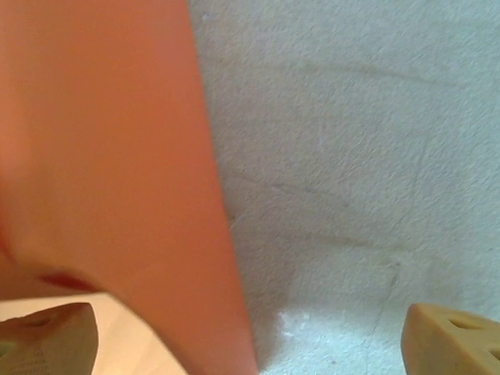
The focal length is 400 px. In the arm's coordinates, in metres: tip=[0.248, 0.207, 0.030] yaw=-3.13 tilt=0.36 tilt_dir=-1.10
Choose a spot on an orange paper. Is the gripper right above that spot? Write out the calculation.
Orange paper: at (69, 137)
Where the gripper would land: (261, 288)
Gap right in the picture ≈ -0.053 m
Gap up in the picture ≈ 0.044 m
Picture right, in the arm's axes = (cos(yaw), sin(yaw)) = (cos(-3.13), sin(-3.13)) = (-1.000, -0.012)
Picture up, in the arm's axes = (-sin(yaw), cos(yaw)) = (0.012, -1.000)
Move = gap right × picture right + gap up × picture up = -0.053 × (-1.000, -0.012) + 0.044 × (0.012, -1.000) = (0.054, -0.043) m
Target = tip + move = (0.248, 0.207) + (0.054, -0.043) = (0.302, 0.164) m
Length of the move = √(0.054² + (-0.043)²) = 0.069 m
Lined up (within 0.02 m)? 0.069 ≥ 0.02, so no
